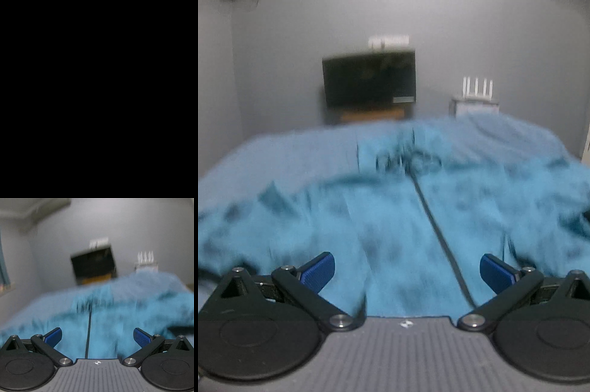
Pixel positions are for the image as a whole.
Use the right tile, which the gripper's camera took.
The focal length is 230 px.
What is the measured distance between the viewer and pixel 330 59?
1.673m

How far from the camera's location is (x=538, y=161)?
1.836ft

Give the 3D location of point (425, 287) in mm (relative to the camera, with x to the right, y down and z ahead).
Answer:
(48, 147, 338)

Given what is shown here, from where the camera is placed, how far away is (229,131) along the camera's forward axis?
1.926m

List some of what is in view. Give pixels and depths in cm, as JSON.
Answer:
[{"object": "white router", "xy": [477, 96], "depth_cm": 191.2}, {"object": "dark TV", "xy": [369, 79], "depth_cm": 178.1}, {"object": "blue bed", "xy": [281, 151], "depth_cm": 87.2}, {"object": "large teal fleece jacket", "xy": [389, 223], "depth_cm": 48.1}]

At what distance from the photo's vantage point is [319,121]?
6.996ft

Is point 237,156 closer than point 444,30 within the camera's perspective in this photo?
Yes

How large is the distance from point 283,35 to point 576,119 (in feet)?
11.229

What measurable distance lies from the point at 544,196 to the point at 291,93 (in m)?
2.326

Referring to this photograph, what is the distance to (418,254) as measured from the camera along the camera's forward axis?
406 mm

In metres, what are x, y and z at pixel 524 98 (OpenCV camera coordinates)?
(1.344, -1.047, 1.921)

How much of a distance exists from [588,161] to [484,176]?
8.681 feet

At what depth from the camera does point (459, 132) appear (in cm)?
94.4

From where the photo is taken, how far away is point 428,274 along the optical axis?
363 mm

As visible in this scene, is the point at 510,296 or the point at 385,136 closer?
the point at 510,296

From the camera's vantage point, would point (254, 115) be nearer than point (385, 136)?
No

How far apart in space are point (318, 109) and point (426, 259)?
2.110 metres

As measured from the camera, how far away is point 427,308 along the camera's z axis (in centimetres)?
30.3
